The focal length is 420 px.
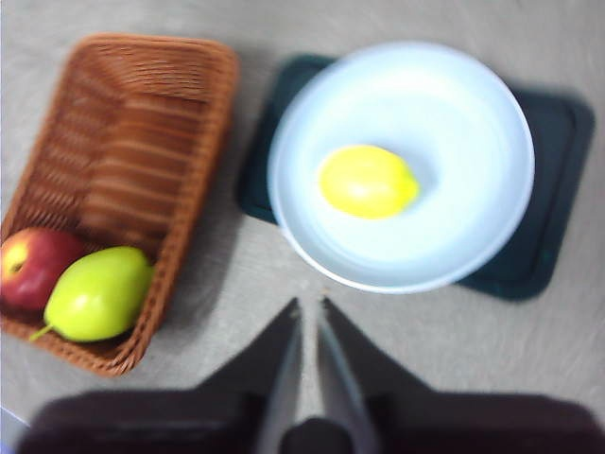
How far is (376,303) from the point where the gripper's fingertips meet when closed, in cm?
23.1

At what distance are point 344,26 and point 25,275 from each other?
0.363m

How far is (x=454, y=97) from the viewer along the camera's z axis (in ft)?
1.140

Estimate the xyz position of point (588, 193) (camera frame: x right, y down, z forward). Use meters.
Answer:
(0.206, -0.024, 0.317)

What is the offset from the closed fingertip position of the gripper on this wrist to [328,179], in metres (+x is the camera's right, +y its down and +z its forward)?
(0.013, -0.065, 0.202)

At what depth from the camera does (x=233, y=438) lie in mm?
53

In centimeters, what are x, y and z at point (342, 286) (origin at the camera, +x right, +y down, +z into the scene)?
(2.7, 5.1, 35.7)

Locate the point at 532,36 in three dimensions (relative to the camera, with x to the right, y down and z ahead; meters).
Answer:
(0.186, -0.158, 0.357)

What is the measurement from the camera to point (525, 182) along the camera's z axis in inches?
11.92

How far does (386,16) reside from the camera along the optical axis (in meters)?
0.403

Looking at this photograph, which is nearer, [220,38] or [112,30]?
[220,38]

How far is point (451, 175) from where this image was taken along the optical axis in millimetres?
342

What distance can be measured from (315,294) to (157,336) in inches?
6.11

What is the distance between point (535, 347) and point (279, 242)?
21.6cm

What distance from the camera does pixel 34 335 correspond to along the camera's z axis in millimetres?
349

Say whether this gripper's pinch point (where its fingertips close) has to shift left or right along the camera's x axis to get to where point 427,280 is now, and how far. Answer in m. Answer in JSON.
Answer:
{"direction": "right", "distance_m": 0.085}

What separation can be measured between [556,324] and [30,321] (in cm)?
41.6

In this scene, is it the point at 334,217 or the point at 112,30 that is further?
the point at 112,30

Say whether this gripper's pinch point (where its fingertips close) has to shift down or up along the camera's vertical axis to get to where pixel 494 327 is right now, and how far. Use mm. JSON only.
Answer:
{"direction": "down", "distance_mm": 46}

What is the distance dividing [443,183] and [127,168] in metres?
0.310

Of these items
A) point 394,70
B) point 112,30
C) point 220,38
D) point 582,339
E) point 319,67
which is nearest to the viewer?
point 582,339

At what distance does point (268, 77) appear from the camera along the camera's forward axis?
427 millimetres

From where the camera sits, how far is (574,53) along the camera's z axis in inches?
13.52

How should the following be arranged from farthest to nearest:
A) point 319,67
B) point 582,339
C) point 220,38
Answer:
point 220,38, point 319,67, point 582,339

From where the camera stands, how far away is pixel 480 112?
337 millimetres

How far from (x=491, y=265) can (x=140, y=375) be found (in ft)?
1.042

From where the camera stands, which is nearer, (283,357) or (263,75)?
(283,357)
